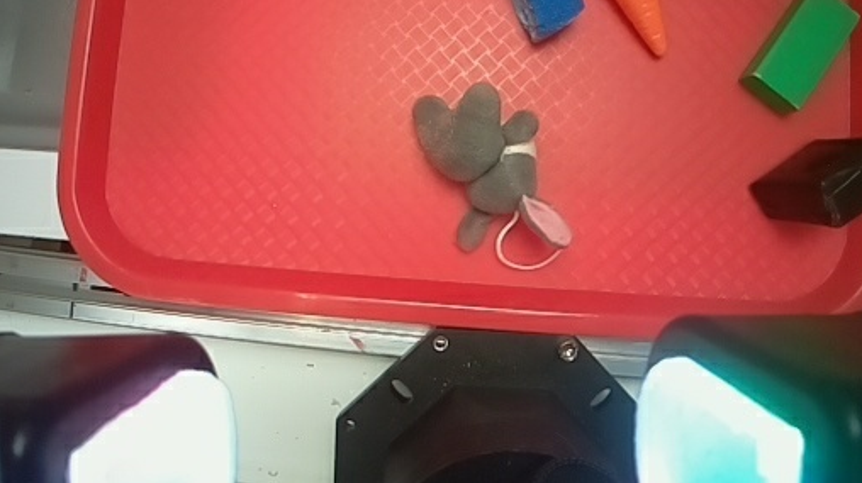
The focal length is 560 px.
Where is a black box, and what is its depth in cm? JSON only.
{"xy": [828, 183], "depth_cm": 22.5}
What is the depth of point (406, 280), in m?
0.276
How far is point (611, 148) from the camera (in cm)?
27.7
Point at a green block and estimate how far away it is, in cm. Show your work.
Pixel: (800, 48)
Endpoints: (773, 32), (828, 68)
Size in the image = √((828 − 773)² + (68 − 32)²) = 66 px
Real size ≈ 3.2 cm
Distance = focal length × real size ÷ size in the image = 560 × 3.2 ÷ 66 = 27.2 cm
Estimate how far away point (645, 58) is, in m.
0.279
